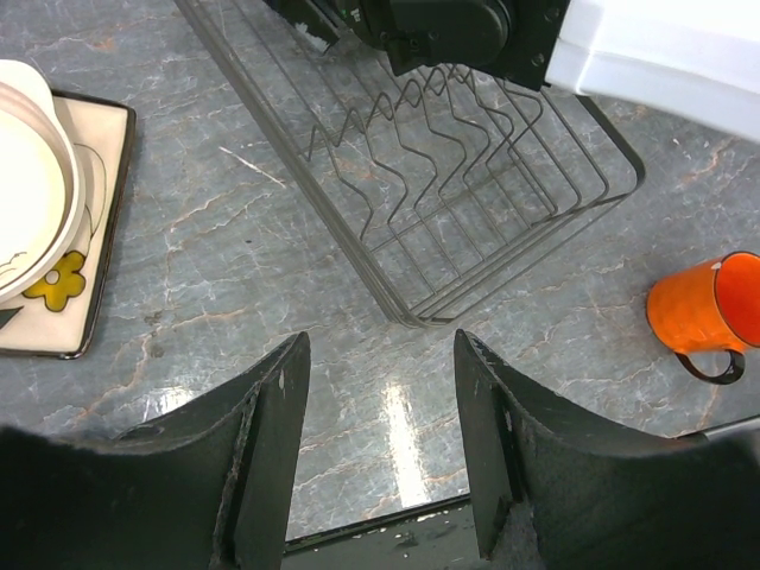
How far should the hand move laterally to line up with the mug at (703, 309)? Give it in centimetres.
The lateral offset of the mug at (703, 309) from the gripper fingertips is 28.7 cm right.

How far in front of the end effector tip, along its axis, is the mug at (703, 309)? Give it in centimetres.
Ignoring sideways offset, the mug at (703, 309) is ahead of the fingertips along the gripper's pointing direction by 16.7 cm.

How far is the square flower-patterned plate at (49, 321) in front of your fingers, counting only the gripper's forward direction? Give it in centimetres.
The axial distance from the jaws to the square flower-patterned plate at (49, 321) is 11.4 cm.

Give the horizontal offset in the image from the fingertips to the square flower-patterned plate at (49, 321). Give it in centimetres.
I need to move sideways to line up with the square flower-patterned plate at (49, 321), and the move is 24.4 cm left.

